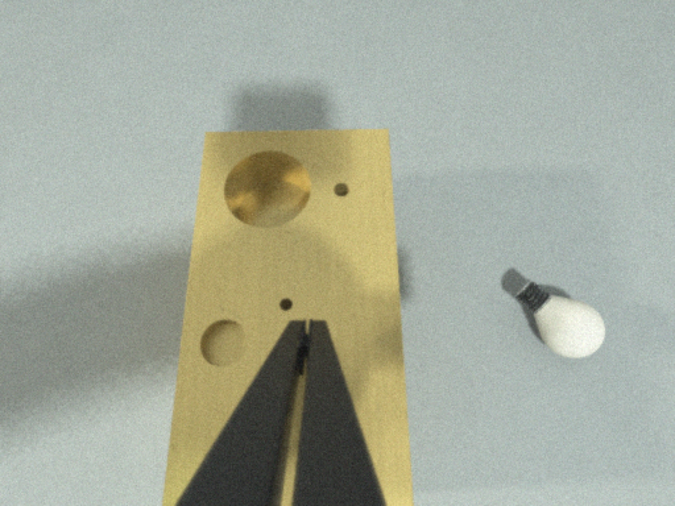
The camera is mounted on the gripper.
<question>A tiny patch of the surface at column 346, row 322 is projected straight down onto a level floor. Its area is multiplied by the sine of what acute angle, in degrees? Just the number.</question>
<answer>90</answer>
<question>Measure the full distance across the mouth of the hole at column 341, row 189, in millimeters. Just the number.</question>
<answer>7</answer>
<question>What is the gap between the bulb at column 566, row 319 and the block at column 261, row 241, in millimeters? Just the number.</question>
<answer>70</answer>
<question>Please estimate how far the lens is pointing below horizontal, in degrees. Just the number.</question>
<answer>69</answer>
